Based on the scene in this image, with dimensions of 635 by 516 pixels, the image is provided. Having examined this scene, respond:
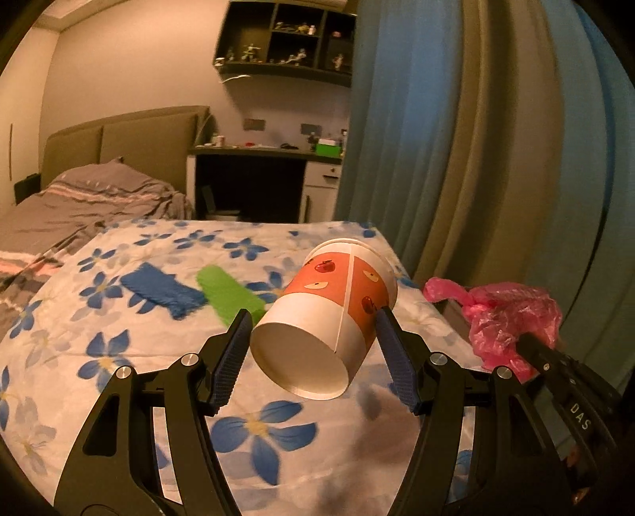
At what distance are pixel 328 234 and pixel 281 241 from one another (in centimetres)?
13.8

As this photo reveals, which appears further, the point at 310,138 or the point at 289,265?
the point at 310,138

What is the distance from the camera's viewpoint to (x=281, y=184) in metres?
1.46

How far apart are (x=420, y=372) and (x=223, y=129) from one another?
1.96 metres

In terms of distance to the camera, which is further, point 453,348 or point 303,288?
point 453,348

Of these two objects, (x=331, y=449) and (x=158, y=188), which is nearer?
(x=331, y=449)

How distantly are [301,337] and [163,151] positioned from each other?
1.75 metres

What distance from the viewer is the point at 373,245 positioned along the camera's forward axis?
605mm

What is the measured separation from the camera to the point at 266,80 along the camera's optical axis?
1.49m

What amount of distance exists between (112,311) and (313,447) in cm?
32.8

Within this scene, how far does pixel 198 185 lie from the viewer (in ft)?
4.29

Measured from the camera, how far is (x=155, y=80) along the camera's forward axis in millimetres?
1216

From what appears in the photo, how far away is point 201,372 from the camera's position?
0.228 ft

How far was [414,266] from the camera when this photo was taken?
2.223ft

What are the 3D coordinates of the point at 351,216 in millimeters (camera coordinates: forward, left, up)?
(1214, -189, 189)

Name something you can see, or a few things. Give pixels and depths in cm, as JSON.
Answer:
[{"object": "desk", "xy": [266, 174], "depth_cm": 143.8}, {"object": "blue cloth", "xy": [162, 291], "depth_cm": 32.9}, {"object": "green sponge", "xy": [229, 293], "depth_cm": 32.7}, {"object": "paper cup", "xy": [330, 318], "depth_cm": 10.0}, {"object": "flowered bedsheet", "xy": [119, 357], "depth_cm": 20.2}]

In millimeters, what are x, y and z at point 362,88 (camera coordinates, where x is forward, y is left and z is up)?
(1047, -258, 870)

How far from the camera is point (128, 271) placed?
1.168ft
